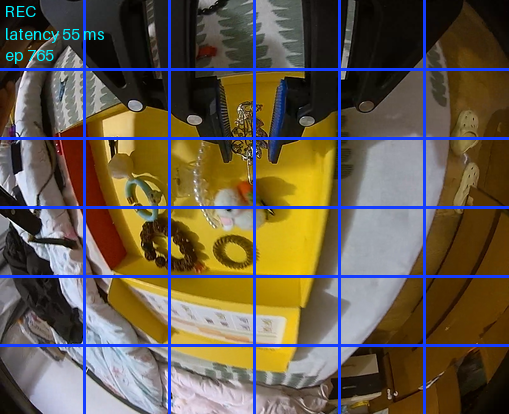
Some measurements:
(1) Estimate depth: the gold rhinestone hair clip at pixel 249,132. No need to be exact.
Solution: 12 centimeters.
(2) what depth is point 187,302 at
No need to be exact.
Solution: 26 centimeters.
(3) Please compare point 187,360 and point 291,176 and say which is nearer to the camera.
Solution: Point 291,176.
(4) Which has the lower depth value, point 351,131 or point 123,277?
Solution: Point 351,131.
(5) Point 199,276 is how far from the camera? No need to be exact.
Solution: 27 centimeters.
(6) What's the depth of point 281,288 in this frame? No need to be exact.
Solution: 25 centimeters.
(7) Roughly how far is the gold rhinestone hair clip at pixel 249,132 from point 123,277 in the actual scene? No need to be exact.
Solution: 32 centimeters.
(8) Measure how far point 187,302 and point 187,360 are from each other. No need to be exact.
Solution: 45 centimeters.
